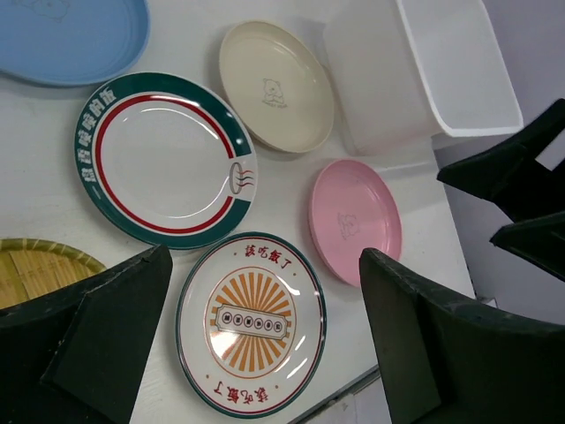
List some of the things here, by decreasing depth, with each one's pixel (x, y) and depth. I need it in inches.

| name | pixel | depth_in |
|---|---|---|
| pink plate | [352, 210] | 21.4 |
| beige plate | [276, 87] | 20.0 |
| white plastic bin | [402, 71] | 17.8 |
| white plate with orange stripes | [252, 319] | 15.9 |
| green rimmed white plate | [162, 157] | 15.0 |
| blue plate | [56, 42] | 13.3 |
| yellow woven basket | [30, 268] | 11.0 |

